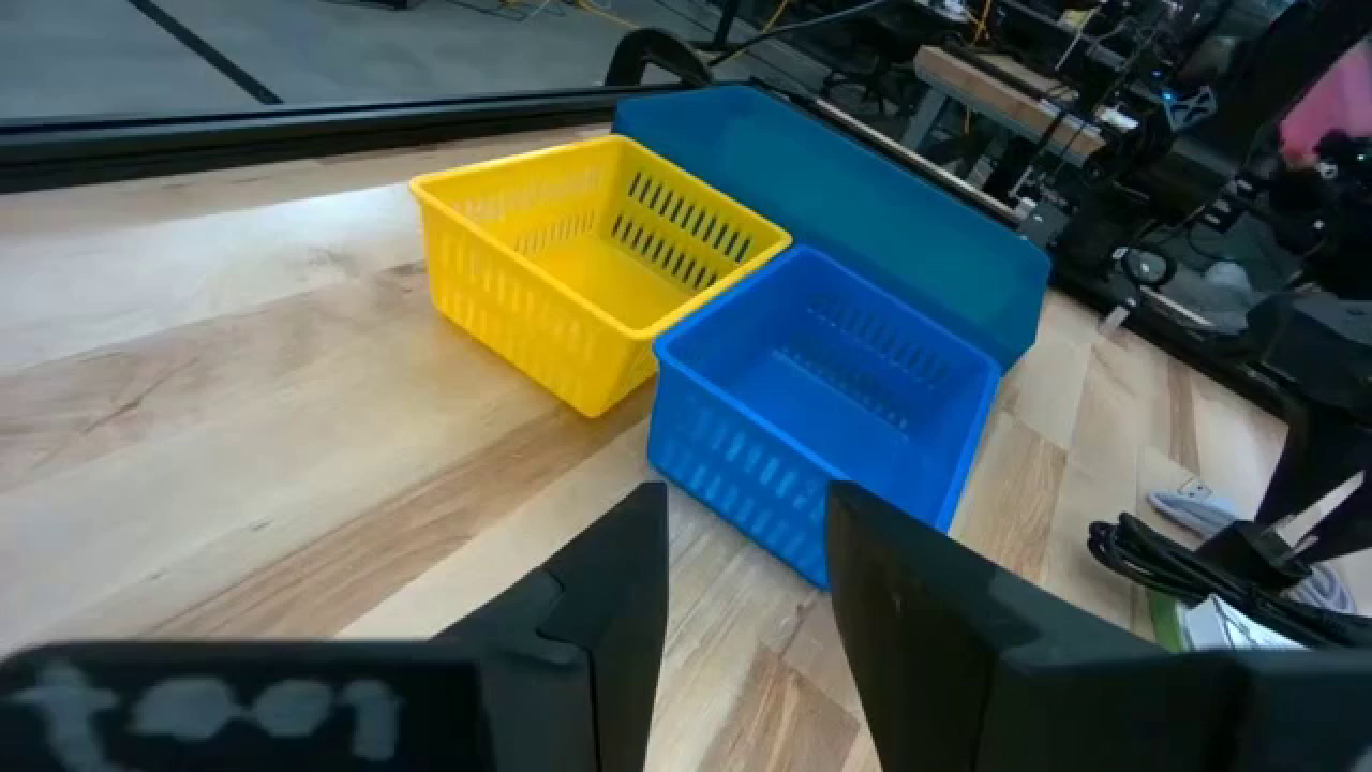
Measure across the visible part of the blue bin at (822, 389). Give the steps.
Physical size: about 11.0 cm
Edge pixels: (678, 325), (955, 505)
Size in the image = sqrt((955 - 678)^2 + (505 - 325)^2) = 330 px
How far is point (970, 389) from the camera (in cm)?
31.6
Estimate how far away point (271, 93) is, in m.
2.18
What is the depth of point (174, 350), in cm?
23.2
